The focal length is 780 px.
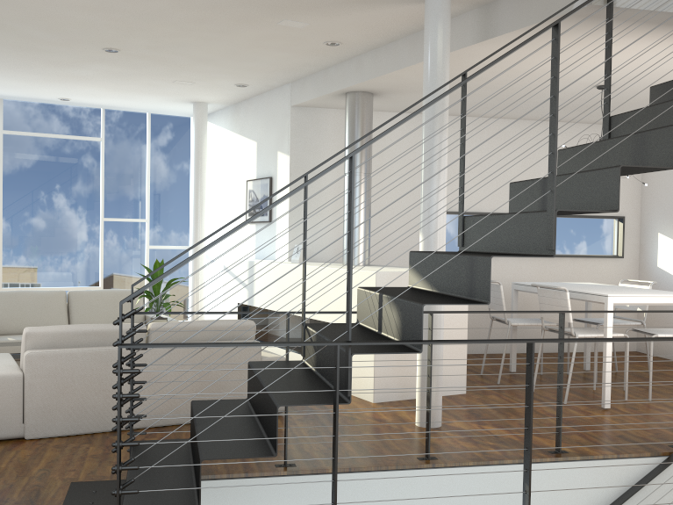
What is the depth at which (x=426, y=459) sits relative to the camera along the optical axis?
3696 millimetres

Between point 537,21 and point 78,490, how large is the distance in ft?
10.4

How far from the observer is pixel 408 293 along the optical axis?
313 centimetres

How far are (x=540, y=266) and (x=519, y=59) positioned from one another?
292 cm

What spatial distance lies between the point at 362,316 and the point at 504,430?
138 cm

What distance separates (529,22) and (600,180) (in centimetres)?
156

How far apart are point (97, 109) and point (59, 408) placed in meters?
5.15

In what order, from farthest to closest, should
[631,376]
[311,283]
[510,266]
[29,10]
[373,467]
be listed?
[510,266]
[631,376]
[311,283]
[29,10]
[373,467]

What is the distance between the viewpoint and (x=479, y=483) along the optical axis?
3.68 m

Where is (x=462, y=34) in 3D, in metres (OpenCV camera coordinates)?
(0.76, -1.30, 4.65)

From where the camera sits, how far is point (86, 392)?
4067 millimetres

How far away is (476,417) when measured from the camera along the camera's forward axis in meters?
4.61

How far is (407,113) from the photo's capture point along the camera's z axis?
705 centimetres

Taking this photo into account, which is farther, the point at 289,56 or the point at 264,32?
the point at 289,56

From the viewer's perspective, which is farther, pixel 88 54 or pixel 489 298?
pixel 88 54

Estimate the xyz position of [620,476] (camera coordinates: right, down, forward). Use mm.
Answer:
(1418, 1116, 3843)

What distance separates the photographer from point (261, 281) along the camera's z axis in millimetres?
6582

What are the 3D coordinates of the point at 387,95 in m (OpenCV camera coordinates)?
(0.41, -1.25, 6.21)

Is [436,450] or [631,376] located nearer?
[436,450]

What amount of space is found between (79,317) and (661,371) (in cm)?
489

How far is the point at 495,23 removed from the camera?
439 centimetres

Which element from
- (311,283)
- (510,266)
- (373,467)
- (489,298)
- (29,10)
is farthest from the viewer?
(510,266)

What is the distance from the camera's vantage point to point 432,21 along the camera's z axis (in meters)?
4.30
